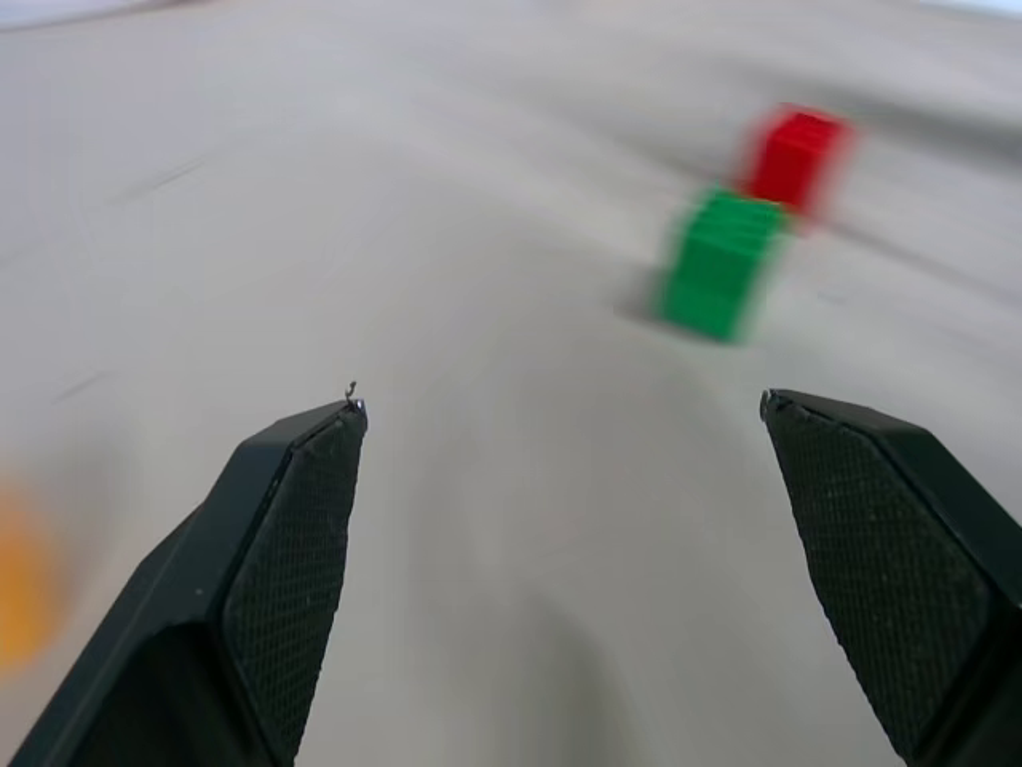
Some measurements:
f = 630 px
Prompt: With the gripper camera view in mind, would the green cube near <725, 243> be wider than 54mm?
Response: No.

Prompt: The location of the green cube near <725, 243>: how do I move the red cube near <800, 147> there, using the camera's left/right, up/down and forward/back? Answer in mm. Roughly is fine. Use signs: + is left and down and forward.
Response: [47, 50, -47]

